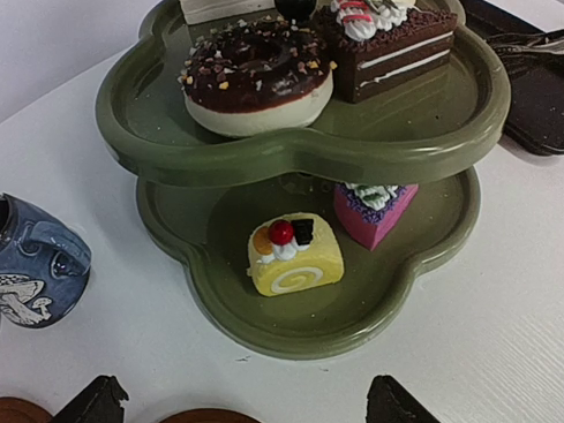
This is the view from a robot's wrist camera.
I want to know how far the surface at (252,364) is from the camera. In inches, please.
9.5 inches.

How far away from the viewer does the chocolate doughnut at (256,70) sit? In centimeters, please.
15.0 centimeters.

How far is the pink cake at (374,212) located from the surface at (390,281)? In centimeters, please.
4.9 centimeters.

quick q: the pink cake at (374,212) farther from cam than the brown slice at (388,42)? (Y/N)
Y.

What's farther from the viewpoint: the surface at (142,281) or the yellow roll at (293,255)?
The surface at (142,281).

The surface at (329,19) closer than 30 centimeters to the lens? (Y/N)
Y.

